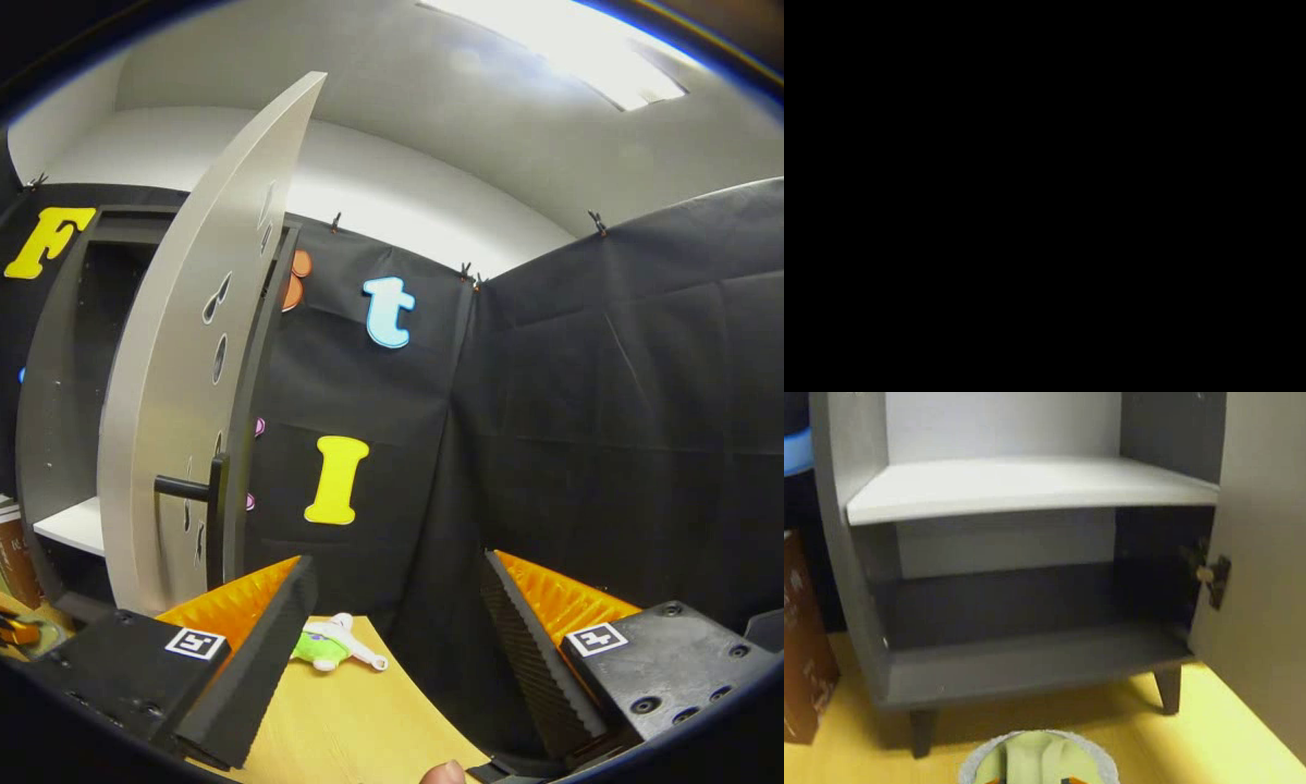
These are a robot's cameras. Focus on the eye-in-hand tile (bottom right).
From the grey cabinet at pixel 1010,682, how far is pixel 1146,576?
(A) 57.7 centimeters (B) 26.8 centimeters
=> (B)
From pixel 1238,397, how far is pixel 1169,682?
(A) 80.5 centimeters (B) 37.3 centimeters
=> (B)
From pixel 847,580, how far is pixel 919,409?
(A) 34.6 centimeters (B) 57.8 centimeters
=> (A)
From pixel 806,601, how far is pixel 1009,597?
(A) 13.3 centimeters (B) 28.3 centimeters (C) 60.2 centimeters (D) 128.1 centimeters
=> (B)
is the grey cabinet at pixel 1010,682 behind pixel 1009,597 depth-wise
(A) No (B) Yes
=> (A)
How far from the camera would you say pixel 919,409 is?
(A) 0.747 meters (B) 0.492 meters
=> (B)
